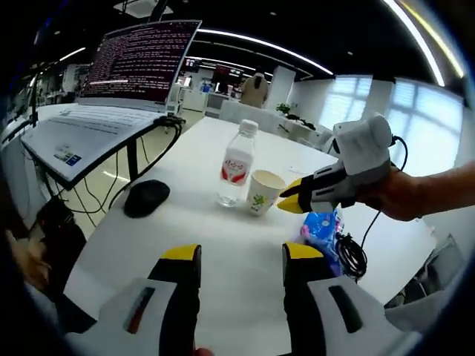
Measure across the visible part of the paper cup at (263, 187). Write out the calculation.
True size ≈ 9.3 cm
Edge pixels: (248, 209), (273, 173)
Size in pixels = √((273 − 248)² + (209 − 173)²) = 44 px
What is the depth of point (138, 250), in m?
0.17
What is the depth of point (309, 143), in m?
2.52
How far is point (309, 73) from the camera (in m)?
4.38
